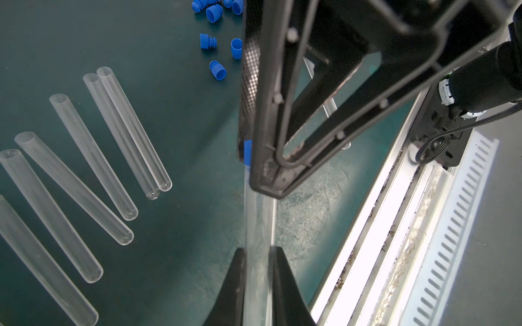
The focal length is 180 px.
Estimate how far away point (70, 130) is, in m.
0.195
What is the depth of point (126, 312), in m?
0.171
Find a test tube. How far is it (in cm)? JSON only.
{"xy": [66, 229], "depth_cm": 17.7}
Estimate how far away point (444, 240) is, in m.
0.223
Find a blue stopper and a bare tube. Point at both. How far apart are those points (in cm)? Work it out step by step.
Blue stopper: pixel (218, 70), depth ≈ 21.9 cm
Bare tube: pixel (104, 71), depth ≈ 21.2 cm
Difference in the image plane ≈ 13.2 cm
Depth difference = 21.9 − 21.2 = 0.7 cm
Distance = √(difference in the image plane² + depth difference²) = √(13.2² + 0.7²) = 13.2 cm
